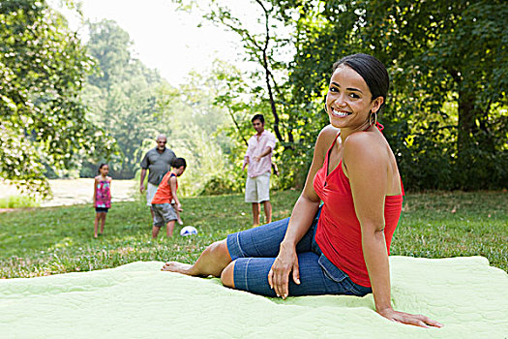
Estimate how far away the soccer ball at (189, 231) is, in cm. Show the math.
Opposite edges: (179, 233), (197, 230)
Actual size ≈ 27.9 cm
Size in the image = √((197 − 179)² + (233 − 230)²) = 18 px
Focal length ≈ 440 px
Depth = focal length × actual size ÷ size in the image = 440 × 27.9 ÷ 18 = 682.0 cm
